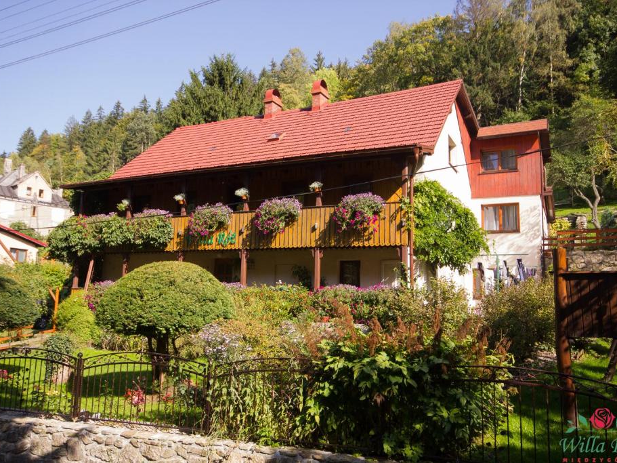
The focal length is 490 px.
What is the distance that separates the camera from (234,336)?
899 centimetres

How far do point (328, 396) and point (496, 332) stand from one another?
19.6ft

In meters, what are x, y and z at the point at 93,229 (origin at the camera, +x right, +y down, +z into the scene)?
(-9.16, -0.09, 20.73)

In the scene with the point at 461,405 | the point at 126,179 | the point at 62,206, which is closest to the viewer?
the point at 461,405

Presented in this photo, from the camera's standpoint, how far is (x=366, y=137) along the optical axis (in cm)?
1840

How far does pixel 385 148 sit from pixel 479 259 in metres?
10.4

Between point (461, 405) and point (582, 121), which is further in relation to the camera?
point (582, 121)

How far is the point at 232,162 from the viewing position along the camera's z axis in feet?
66.4

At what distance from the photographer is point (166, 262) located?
33.5 feet

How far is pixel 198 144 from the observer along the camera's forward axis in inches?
966

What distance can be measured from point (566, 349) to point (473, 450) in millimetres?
2079

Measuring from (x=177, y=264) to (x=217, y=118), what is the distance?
93.9 ft

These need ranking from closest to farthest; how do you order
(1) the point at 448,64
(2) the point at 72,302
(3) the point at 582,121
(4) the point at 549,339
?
(4) the point at 549,339 < (2) the point at 72,302 < (3) the point at 582,121 < (1) the point at 448,64

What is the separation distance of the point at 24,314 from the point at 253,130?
14454 mm

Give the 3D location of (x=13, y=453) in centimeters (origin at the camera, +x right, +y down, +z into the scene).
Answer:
(-462, 347, 763)

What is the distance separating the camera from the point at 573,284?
6901 mm

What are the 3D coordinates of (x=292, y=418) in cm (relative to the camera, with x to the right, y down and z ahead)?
(-22, 251, 658)

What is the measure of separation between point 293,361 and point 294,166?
12.1m

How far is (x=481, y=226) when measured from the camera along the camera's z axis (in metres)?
24.4

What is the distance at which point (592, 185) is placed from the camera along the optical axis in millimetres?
32893

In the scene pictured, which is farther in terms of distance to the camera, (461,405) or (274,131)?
(274,131)

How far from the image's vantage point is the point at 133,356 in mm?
12896

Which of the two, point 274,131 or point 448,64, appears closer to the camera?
point 274,131
